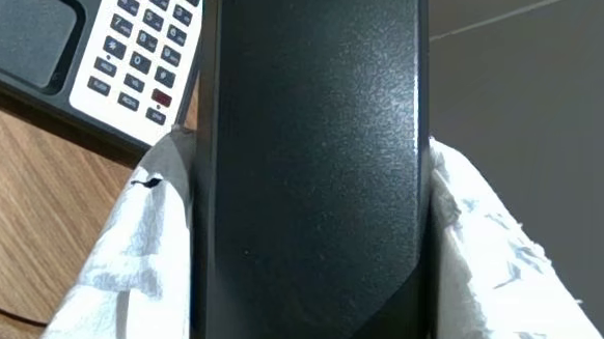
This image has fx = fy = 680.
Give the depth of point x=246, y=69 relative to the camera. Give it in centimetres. 9.5cm
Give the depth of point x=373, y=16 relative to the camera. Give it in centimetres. 9.8cm
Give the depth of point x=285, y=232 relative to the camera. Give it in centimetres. 9.2cm
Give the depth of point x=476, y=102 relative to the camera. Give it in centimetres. 109.5cm
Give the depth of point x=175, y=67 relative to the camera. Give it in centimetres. 44.2cm
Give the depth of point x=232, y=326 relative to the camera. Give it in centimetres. 9.0cm
